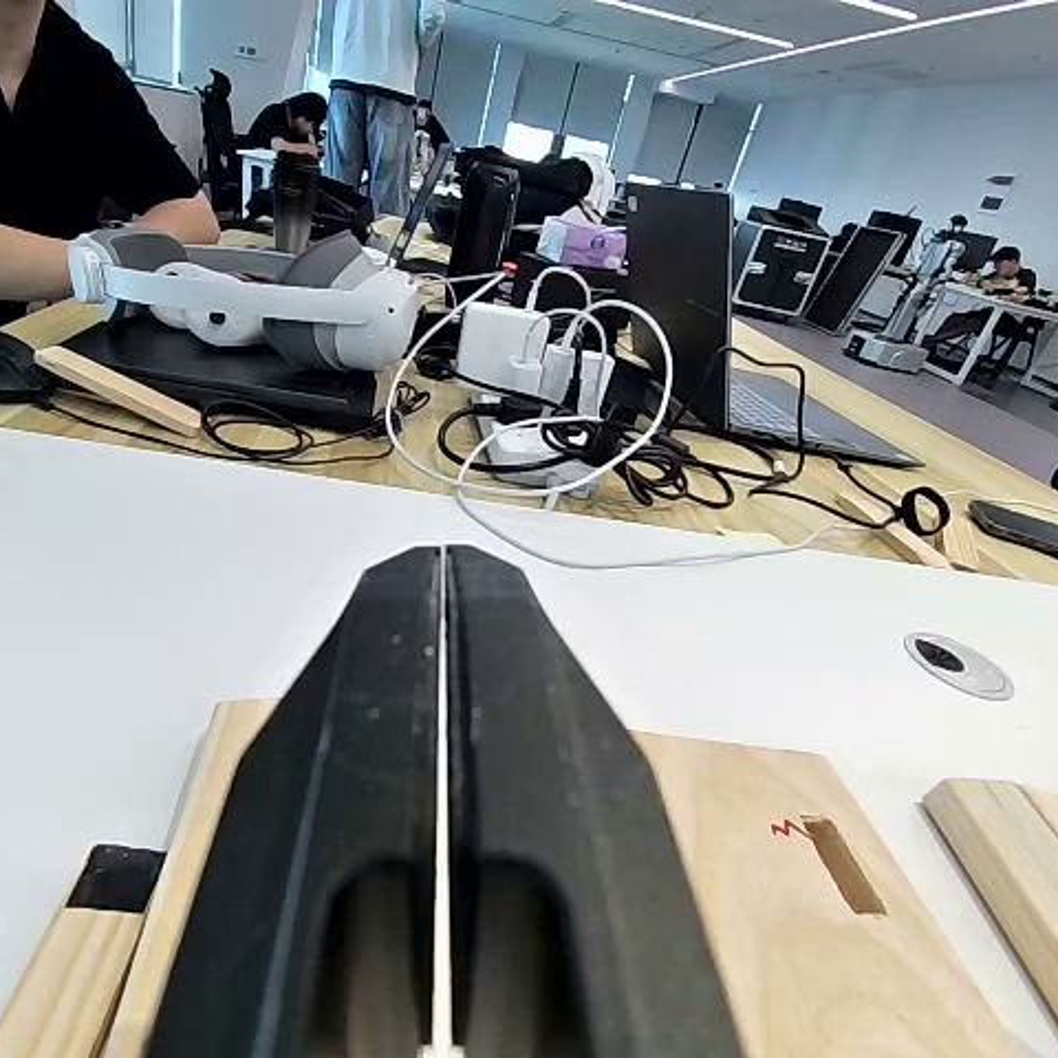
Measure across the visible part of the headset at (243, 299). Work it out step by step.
True size ~ 28.0 cm
Endpoints: (74, 296), (418, 303)
Apparent size = sqrt((418 - 74)**2 + (303 - 296)**2) = 344 px
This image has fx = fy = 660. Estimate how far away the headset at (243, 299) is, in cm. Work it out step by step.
Depth = focal length * true size / apparent size = 660 * 28.0 / 344 = 53.7 cm
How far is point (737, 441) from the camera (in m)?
0.74
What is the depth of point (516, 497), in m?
0.51
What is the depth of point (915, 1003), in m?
0.19
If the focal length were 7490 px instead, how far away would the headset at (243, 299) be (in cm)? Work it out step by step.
Depth = focal length * true size / apparent size = 7490 * 28.0 / 344 = 609.7 cm
